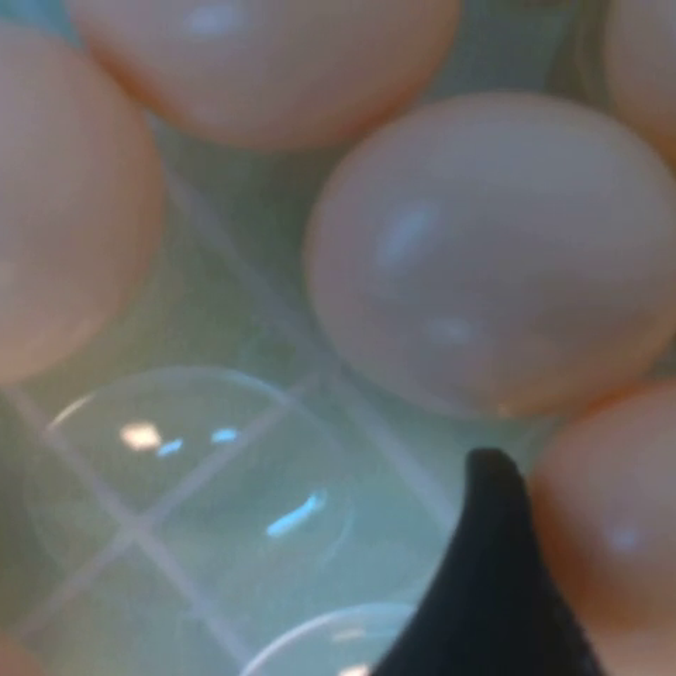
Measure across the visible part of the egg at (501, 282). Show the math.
Physical span ≈ 4.3 cm
Edges: (501, 95), (501, 416)
Span in pixels = 416 − 95 = 321 px
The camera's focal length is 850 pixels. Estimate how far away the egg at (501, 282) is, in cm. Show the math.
Depth = focal length × physical span / span in pixels = 850 × 4.3 / 321 = 11.4 cm
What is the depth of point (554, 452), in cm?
11.6
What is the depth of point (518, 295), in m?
0.108
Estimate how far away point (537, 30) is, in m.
0.136
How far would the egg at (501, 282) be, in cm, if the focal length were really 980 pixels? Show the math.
Depth = focal length × physical span / span in pixels = 980 × 4.3 / 321 = 13.1 cm
